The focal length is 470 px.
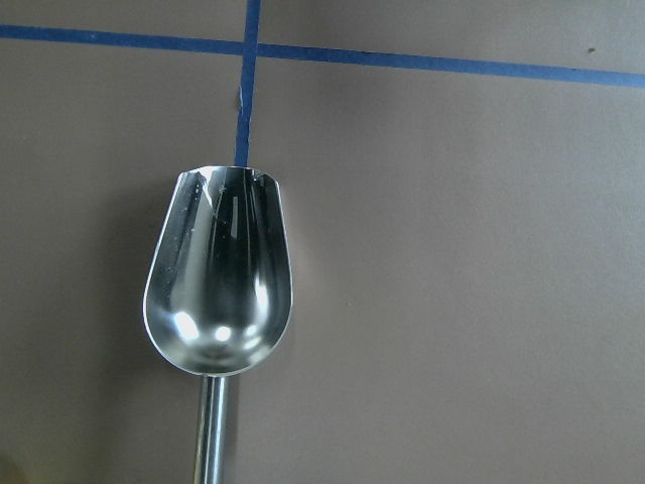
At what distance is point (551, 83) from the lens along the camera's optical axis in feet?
1.183

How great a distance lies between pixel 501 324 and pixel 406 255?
0.090 metres

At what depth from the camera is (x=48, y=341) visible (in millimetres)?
351

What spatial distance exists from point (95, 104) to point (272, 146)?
0.453 ft

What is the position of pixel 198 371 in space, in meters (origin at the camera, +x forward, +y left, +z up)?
(0.304, 0.082, -0.086)

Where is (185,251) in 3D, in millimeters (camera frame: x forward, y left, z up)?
(327, 97, -8)

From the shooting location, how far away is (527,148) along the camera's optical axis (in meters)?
0.360

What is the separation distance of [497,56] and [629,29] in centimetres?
10.7

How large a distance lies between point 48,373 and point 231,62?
27.3 cm

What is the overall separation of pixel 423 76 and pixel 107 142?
0.809 ft

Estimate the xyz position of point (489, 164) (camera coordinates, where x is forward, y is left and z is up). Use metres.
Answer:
(0.359, -0.128, 0.058)

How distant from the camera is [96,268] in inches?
13.88

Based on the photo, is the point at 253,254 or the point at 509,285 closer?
the point at 253,254

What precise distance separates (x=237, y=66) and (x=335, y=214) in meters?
0.135

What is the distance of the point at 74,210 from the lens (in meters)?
0.352

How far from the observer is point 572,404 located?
1.180ft

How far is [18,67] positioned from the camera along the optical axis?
1.155ft

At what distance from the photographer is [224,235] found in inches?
13.12

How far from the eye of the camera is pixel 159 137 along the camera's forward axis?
0.354m
